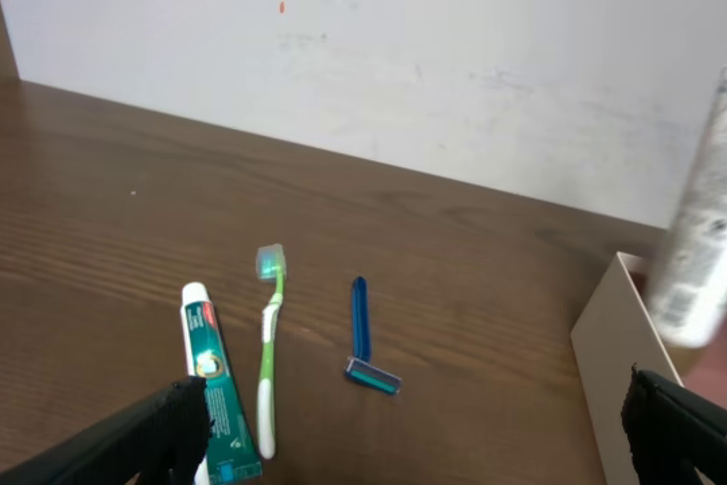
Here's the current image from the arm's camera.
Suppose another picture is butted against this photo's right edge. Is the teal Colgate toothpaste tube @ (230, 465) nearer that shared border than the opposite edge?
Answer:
No
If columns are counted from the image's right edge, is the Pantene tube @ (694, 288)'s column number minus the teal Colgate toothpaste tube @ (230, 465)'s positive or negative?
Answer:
Negative
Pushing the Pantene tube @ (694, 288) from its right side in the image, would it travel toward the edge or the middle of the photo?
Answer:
The middle
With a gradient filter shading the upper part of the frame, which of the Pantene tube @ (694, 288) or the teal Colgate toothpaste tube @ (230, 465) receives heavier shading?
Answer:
The Pantene tube
